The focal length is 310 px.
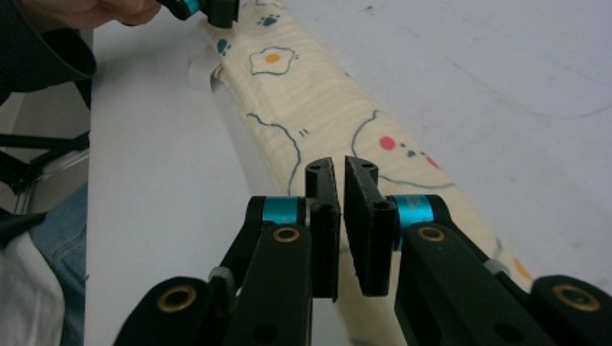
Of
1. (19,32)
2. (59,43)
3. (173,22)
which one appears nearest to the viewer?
(19,32)

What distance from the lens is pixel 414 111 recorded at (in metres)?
0.18

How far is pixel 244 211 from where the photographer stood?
0.591 feet

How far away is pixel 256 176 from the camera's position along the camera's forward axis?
191mm

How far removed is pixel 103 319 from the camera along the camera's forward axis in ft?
0.56

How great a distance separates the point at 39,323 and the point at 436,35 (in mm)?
380

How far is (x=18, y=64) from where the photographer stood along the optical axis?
270 millimetres

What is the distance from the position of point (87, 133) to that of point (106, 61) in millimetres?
1331

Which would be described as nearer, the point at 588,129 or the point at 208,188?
the point at 588,129

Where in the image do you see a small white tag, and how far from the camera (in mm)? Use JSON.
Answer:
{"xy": [198, 71], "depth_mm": 271}

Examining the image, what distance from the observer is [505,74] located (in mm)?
175

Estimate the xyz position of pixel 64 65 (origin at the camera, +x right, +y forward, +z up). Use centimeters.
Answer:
(-21.6, 27.8, 9.6)

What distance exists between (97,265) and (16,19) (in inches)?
8.23

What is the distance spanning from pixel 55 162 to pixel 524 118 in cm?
179.4

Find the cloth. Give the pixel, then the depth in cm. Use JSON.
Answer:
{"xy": [318, 92], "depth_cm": 18.4}

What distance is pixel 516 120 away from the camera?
0.521 feet

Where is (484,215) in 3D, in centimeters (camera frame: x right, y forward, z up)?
(7.9, 13.9, -1.9)

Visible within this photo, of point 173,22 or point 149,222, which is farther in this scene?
point 173,22

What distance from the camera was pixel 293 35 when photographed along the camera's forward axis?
0.23 m
